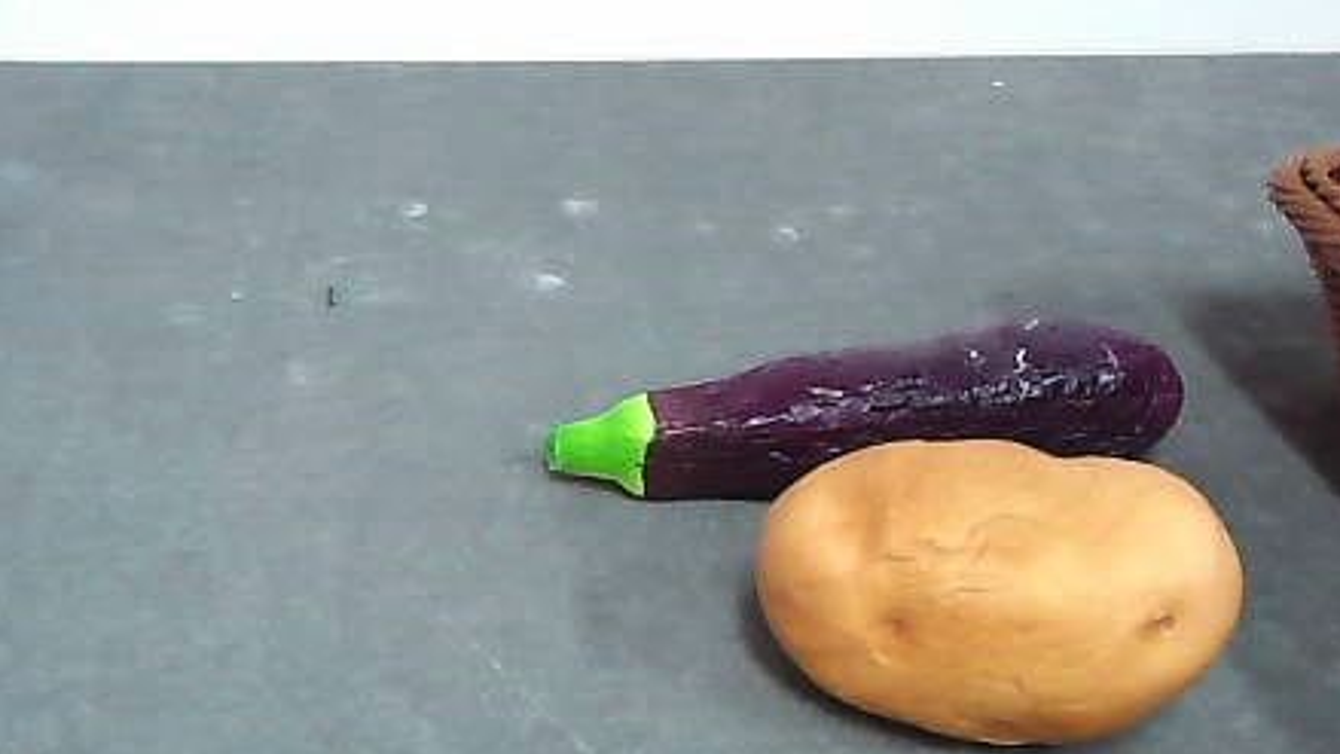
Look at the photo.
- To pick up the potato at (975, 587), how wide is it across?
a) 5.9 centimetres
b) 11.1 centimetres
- a)
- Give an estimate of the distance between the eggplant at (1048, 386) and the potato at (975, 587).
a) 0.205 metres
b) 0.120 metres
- b)
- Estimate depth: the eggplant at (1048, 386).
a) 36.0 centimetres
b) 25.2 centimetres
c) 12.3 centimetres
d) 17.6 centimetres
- a)
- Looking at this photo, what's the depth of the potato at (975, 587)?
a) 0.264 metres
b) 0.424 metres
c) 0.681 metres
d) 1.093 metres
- a)
